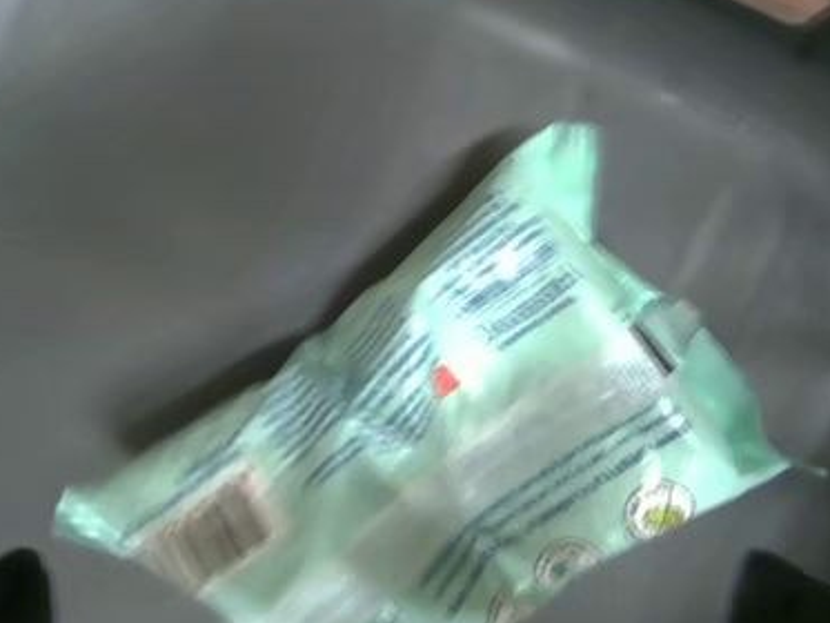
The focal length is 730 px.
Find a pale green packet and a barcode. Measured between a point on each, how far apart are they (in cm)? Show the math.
Pale green packet: pixel (506, 423), depth ≈ 13.0 cm
Barcode: pixel (214, 535), depth ≈ 13.4 cm
Offset in the image plane ≈ 5.7 cm
Depth offset = 13.4 - 13.0 = 0.4 cm
Total distance = sqrt(offset in the image plane^2 + depth offset^2) = sqrt(5.7^2 + 0.4^2) = 5.7 cm
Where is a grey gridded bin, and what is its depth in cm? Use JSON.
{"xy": [161, 112], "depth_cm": 15.9}
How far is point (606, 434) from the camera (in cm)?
12.7
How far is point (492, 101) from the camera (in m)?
0.156
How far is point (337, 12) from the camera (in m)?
0.156
